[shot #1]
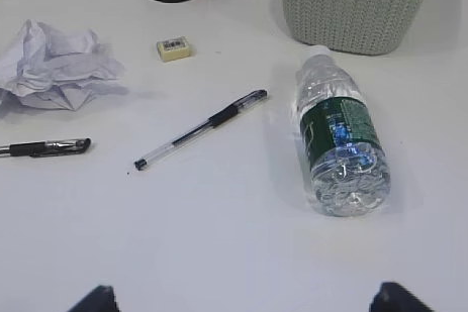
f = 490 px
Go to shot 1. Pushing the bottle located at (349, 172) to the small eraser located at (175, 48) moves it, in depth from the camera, farther
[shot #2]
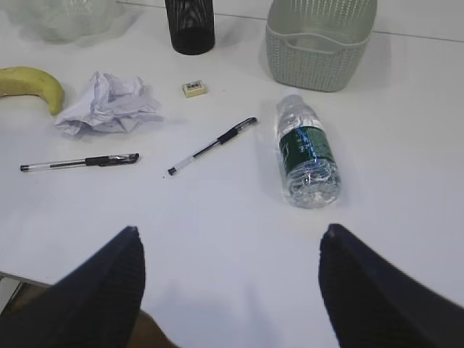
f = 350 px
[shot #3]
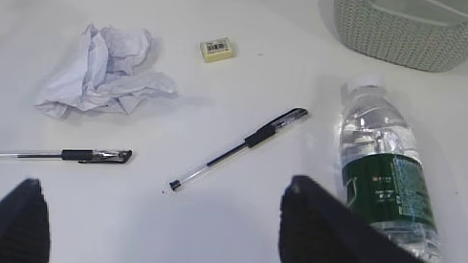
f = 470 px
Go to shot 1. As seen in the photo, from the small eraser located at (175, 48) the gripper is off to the right.
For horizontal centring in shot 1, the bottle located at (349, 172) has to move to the left.
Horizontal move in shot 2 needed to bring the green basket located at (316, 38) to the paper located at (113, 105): left.
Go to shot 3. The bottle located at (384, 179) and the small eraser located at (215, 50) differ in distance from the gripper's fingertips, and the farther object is the small eraser.
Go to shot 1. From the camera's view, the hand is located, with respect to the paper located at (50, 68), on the right.
